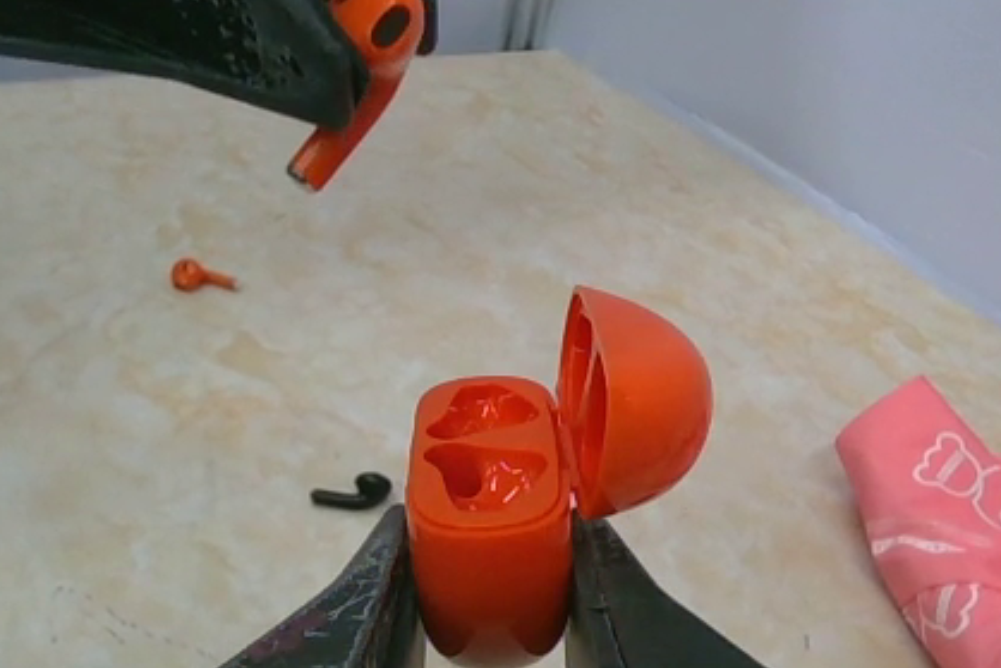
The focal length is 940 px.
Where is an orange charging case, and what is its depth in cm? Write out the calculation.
Position in the image: (504, 448)
Edges: (422, 607), (648, 310)
Apparent size = √((648 - 422)² + (607 - 310)²) = 373 px
Physical size ≈ 4.9 cm
Distance from the camera = focal length × physical size / apparent size = 940 × 4.9 / 373 = 12.3 cm
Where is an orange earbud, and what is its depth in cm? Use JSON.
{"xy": [381, 13], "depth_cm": 12.7}
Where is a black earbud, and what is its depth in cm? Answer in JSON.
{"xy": [372, 484], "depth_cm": 38.3}
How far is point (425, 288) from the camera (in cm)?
51.7
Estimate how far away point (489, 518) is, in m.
0.11
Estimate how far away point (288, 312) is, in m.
0.47
